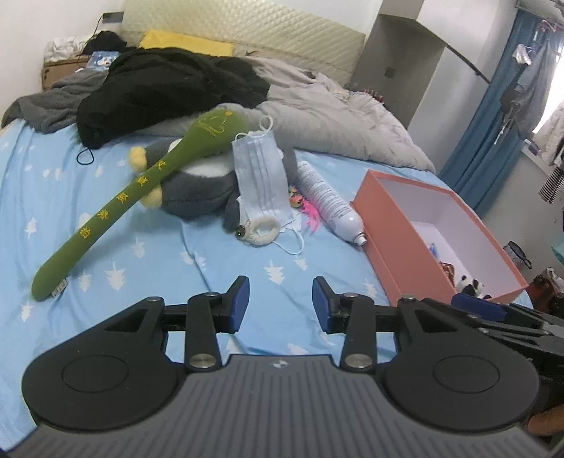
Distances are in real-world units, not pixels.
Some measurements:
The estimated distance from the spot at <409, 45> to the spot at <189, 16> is 177 cm.
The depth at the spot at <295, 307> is 36 cm.
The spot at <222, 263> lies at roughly 38 cm from the camera.
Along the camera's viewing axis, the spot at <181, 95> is 54 cm out.
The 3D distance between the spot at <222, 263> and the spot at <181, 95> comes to 42 cm.
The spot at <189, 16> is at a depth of 131 cm.
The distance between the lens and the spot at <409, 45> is 169 cm.
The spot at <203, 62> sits 61 cm from the camera.
